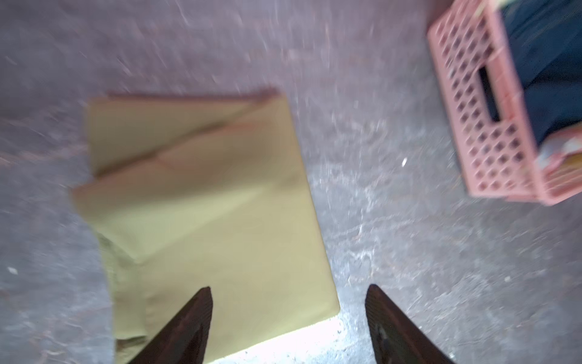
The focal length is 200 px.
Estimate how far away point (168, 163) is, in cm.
18.0
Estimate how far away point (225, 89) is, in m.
0.230
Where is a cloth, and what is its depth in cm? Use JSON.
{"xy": [197, 205], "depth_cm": 18.6}
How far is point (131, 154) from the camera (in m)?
0.184
